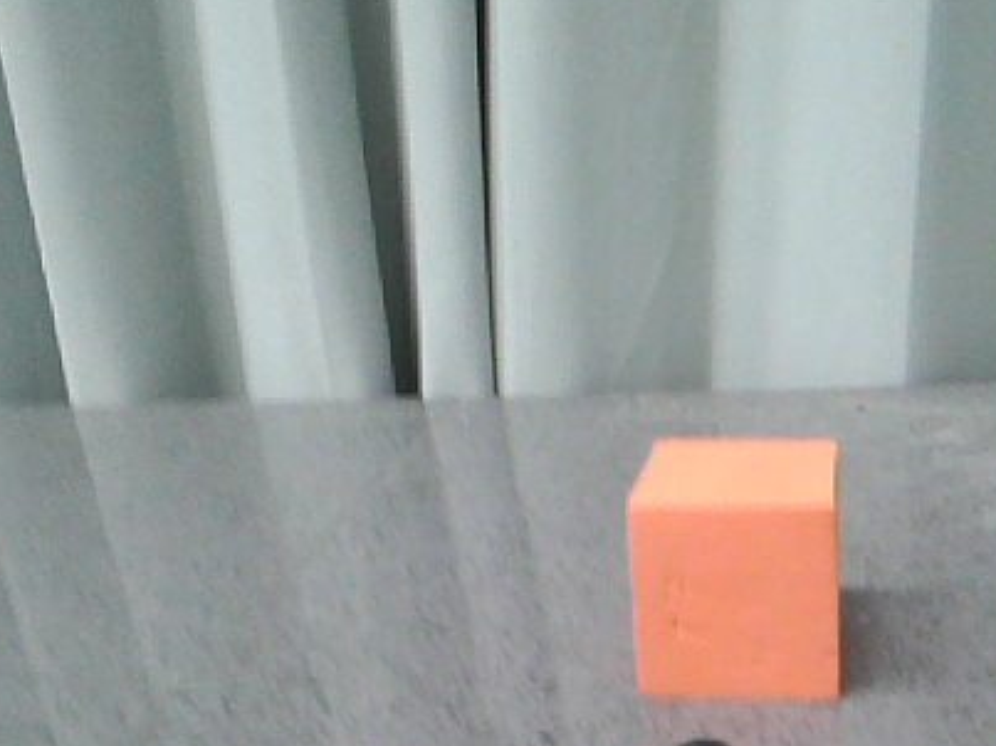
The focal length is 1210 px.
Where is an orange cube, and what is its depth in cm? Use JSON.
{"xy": [730, 512], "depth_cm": 34.3}
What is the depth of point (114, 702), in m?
0.383
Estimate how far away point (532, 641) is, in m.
0.407
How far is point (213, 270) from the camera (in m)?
0.707
